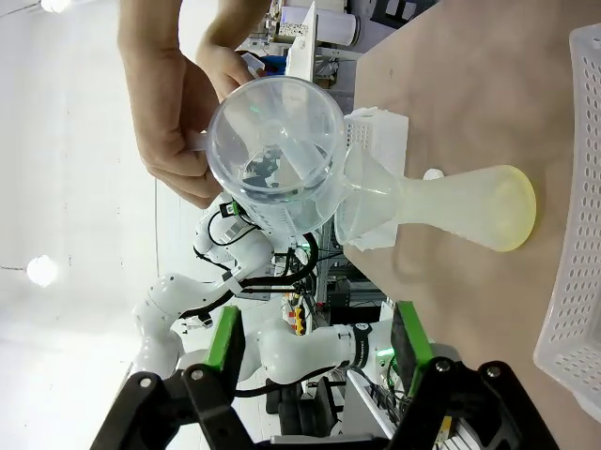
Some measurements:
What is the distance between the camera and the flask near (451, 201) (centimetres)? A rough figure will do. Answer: 32
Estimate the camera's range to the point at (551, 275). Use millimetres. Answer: 300
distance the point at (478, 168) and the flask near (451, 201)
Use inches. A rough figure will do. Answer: 6
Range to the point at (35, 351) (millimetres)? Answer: 2779
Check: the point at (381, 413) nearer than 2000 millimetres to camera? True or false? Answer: True.
